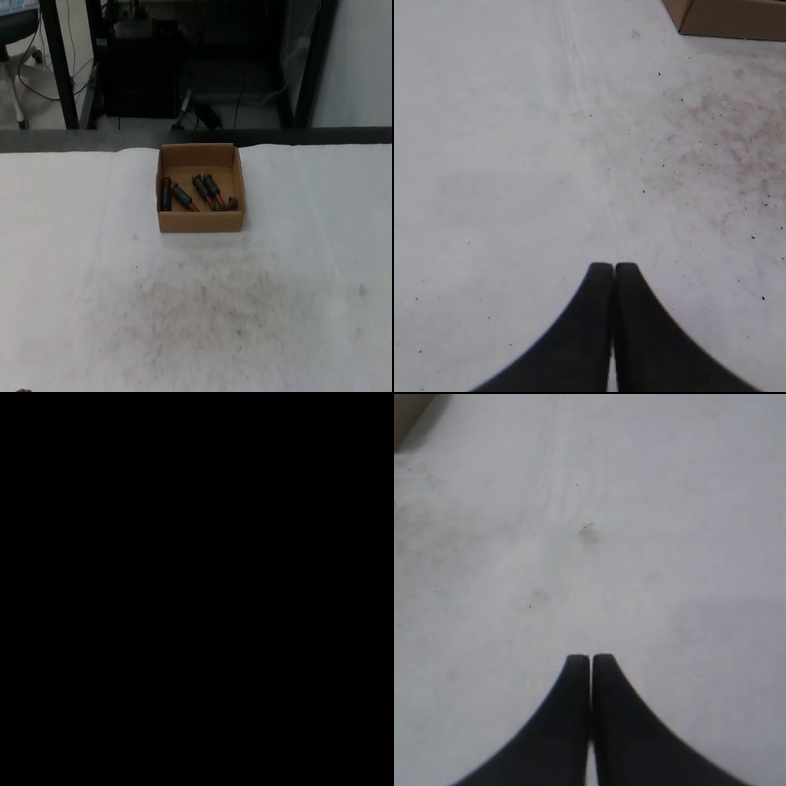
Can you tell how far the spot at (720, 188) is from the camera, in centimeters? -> The spot at (720, 188) has a depth from the camera of 26.3 cm.
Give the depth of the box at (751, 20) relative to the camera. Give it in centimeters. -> The box at (751, 20) appears at a camera distance of 36.7 cm.
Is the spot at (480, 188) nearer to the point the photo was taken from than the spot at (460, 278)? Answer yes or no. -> No
